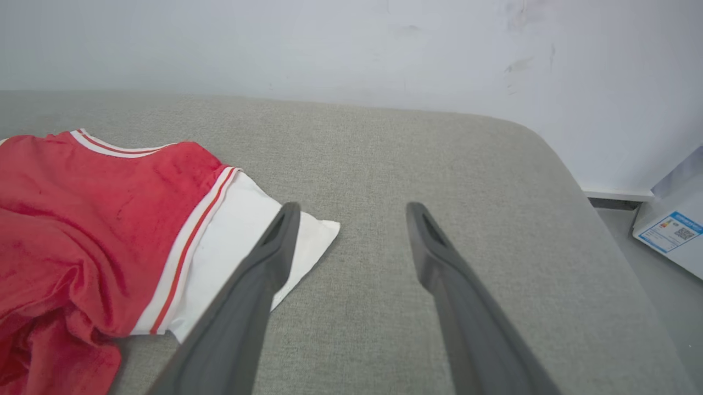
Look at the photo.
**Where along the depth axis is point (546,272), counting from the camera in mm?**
229 mm

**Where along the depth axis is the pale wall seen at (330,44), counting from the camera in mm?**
489 mm

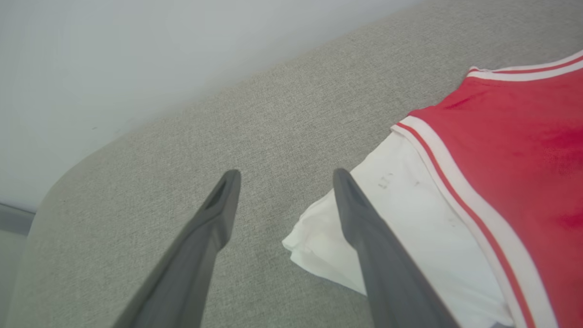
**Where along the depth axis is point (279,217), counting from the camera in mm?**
185 mm

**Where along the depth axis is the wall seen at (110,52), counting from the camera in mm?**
351 mm

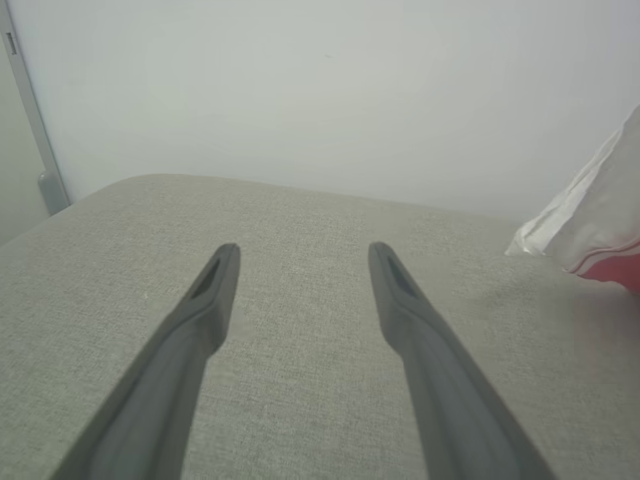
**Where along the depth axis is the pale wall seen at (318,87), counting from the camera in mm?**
543 mm

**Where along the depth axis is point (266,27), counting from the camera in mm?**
506 mm

